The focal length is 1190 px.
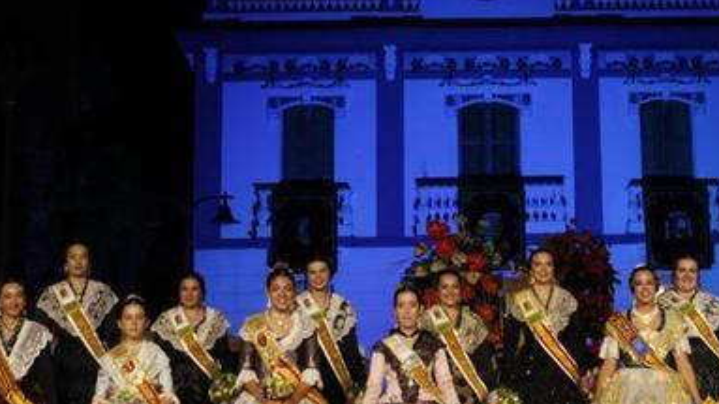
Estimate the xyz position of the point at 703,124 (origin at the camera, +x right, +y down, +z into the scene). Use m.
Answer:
(7.35, -1.66, 24.92)

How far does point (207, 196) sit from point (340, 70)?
3987 millimetres

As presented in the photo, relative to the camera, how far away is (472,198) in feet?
80.9

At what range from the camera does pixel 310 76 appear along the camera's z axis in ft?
84.8

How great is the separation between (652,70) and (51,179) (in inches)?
499

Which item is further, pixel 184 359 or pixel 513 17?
pixel 513 17

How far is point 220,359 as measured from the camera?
25.9 ft

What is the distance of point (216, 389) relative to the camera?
7138 millimetres

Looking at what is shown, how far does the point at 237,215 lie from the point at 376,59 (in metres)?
4.47

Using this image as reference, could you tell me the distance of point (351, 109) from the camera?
25.7 m

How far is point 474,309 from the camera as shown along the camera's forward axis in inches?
343

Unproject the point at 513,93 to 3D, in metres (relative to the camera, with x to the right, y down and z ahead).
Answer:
(3.32, -2.35, 25.49)

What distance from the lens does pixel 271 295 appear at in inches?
301

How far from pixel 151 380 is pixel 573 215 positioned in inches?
727

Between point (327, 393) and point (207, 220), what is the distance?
18.0 m

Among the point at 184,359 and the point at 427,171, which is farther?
the point at 427,171

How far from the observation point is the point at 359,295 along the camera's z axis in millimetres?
24894

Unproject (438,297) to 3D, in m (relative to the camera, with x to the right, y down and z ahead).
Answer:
(0.54, 0.65, 8.02)

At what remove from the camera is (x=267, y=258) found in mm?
25068

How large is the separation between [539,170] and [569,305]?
17572mm

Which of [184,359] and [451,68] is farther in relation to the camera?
[451,68]
